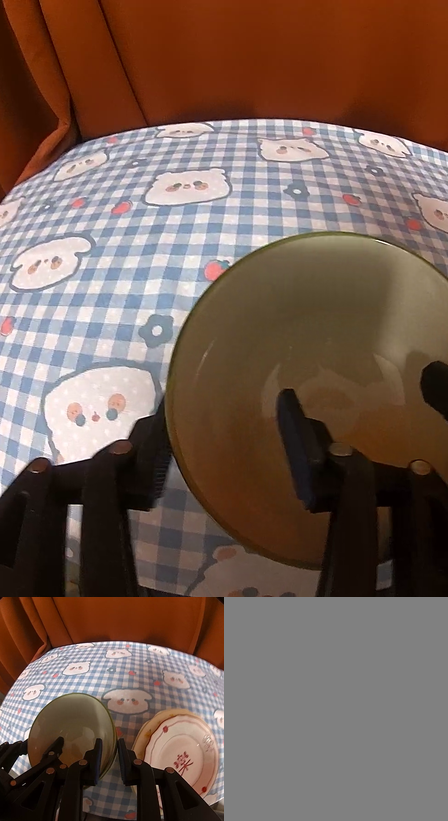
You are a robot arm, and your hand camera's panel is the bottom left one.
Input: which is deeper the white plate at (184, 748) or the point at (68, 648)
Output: Ranking the white plate at (184, 748) and the point at (68, 648) by depth, the farther comes out as the point at (68, 648).
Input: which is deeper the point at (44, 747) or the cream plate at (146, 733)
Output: Ranking the point at (44, 747) and the cream plate at (146, 733) by depth, the farther comes out as the cream plate at (146, 733).
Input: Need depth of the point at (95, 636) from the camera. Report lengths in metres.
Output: In this image, the depth of the point at (95, 636) is roughly 0.416 metres.
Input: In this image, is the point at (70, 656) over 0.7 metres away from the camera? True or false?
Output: False
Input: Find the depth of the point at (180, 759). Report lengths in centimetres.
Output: The distance from the camera to the point at (180, 759) is 15.1 centimetres.
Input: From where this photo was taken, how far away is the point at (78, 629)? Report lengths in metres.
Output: From the lens, the point at (78, 629) is about 0.379 metres away.
